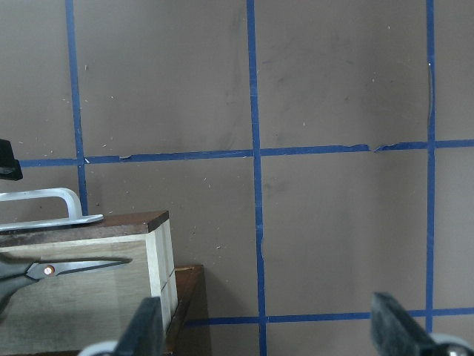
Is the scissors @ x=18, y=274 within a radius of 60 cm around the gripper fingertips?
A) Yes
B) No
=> A
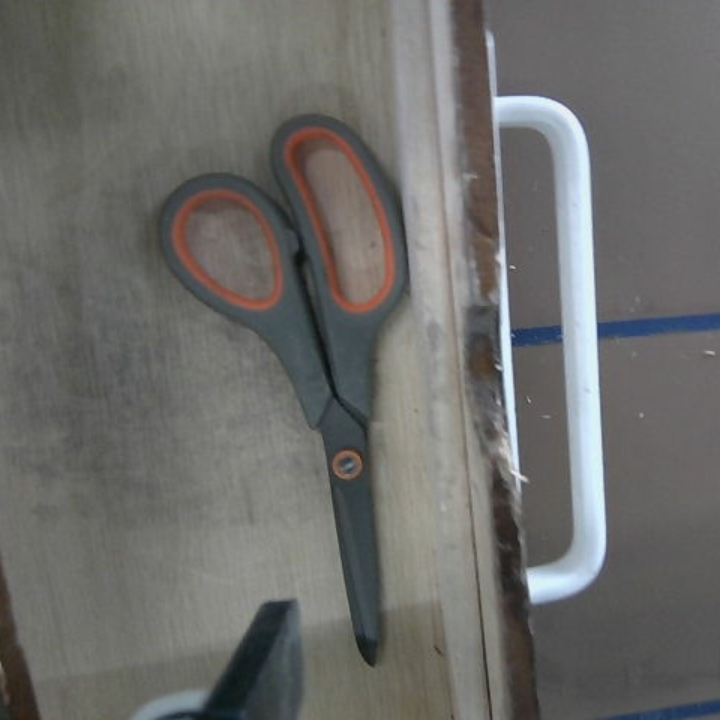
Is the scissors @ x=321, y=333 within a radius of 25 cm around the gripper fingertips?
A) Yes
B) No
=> A
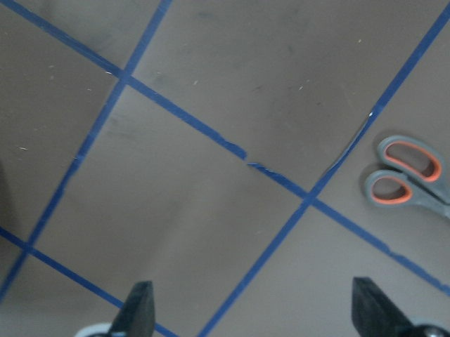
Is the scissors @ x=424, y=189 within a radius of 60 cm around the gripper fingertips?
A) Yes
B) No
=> A
